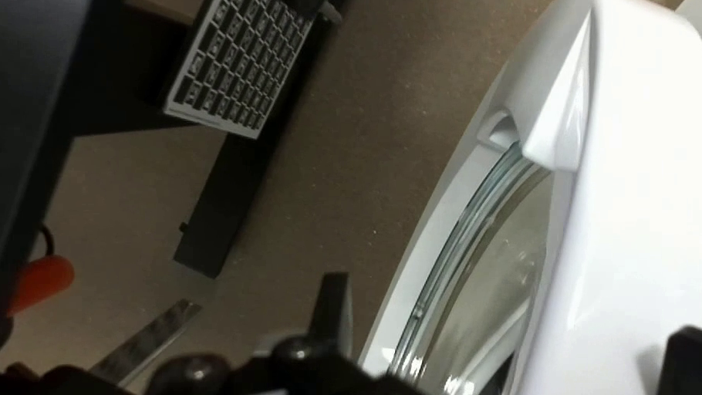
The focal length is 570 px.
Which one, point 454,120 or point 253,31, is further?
point 454,120

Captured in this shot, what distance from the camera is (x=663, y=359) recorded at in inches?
5.82

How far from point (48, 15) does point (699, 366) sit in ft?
0.579

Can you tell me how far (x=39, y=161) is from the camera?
14.9cm

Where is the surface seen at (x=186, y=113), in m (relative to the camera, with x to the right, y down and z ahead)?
(-0.112, -0.057, 0.400)

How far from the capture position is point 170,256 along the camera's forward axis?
84.1cm

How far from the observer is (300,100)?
0.792 metres

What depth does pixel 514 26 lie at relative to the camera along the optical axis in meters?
0.750

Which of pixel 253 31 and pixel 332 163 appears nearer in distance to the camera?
pixel 253 31

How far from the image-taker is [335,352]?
11.7cm

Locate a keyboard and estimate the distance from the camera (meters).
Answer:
(240,58), 0.452 meters

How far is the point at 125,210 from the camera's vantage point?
0.835 m

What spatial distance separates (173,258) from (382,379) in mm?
770

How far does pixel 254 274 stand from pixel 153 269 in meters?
0.147

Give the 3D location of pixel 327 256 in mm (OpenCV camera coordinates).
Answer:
(-34, 86, 823)

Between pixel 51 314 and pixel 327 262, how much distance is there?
0.423 metres

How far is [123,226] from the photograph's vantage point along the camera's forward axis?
839 mm
